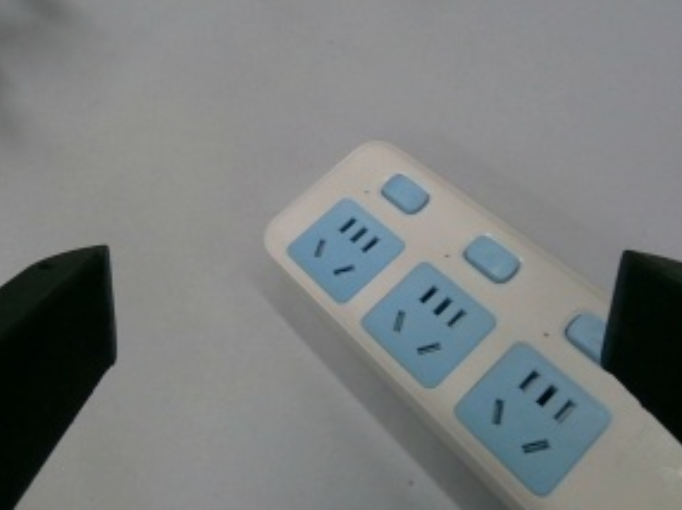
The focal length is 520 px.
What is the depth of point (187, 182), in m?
0.271
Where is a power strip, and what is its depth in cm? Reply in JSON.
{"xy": [470, 318], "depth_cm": 17.5}
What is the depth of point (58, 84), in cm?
33.6
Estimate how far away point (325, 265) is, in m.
0.197
